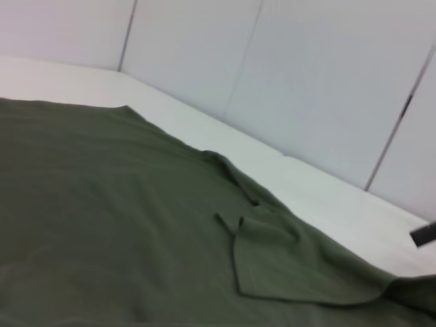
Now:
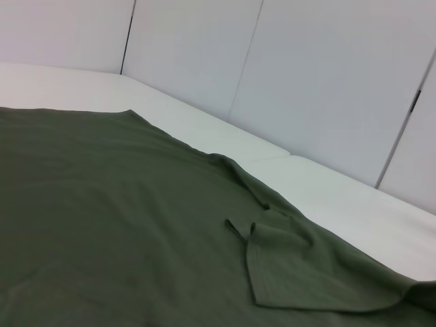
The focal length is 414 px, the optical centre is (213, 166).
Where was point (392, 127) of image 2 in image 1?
[383, 131]
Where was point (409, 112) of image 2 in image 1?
[400, 117]
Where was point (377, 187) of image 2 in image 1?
[366, 189]
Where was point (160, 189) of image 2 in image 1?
[152, 183]
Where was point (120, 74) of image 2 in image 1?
[119, 71]
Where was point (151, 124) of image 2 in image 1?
[147, 120]
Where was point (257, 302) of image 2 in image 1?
[242, 291]
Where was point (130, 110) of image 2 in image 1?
[126, 106]
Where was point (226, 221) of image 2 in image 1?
[216, 215]
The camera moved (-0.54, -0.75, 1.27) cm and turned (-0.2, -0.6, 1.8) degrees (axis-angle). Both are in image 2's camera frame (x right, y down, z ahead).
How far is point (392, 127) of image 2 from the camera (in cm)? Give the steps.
In image 1: (383, 131)
Lens distortion: small
Corrected for the turn = (383, 131) rotated by (0.2, 0.6, -1.8) degrees = (387, 124)
Shift in x = 387 - 392 = -5 px, too small to triangulate
Estimated depth: about 81.3 cm
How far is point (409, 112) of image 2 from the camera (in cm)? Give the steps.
In image 1: (400, 117)
Lens distortion: small
Corrected for the turn = (400, 117) rotated by (0.2, 0.6, -1.8) degrees = (404, 109)
Shift in x = 404 - 409 = -5 px, too small to triangulate
Estimated depth: about 79.4 cm
